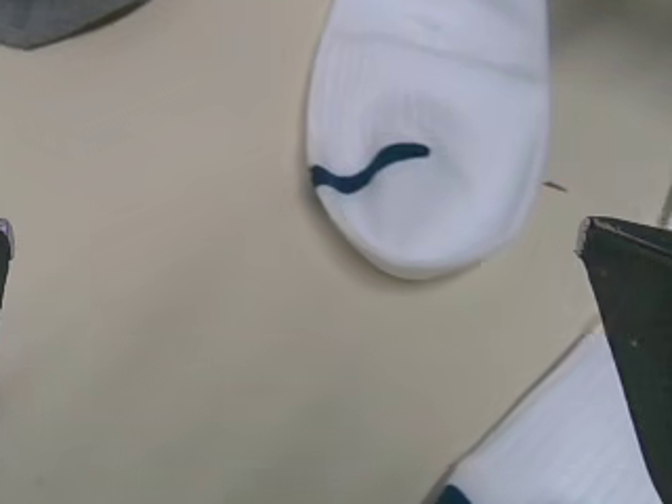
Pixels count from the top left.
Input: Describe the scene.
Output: Two white items that look like socks lie on a plain beige surface, one at the top centre and one partly in view at the lower right. Dark gripper fingers show at the left and right edges, and part of a grey item is in the top left corner.
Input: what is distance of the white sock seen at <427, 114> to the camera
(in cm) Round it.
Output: I'd say 28cm.
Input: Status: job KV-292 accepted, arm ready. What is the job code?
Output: The job code is KV-292.
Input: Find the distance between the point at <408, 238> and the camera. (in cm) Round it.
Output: 25cm, roughly.
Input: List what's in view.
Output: In view are two white socks, part of a grey item, dark gripper fingers and a beige surface.
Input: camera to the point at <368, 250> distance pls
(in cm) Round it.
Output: I'd say 24cm.
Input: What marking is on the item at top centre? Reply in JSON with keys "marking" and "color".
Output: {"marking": "wavy line", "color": "dark blue"}
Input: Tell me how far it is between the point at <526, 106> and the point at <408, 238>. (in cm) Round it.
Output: Roughly 8cm in a straight line.
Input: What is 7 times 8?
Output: It is 56.
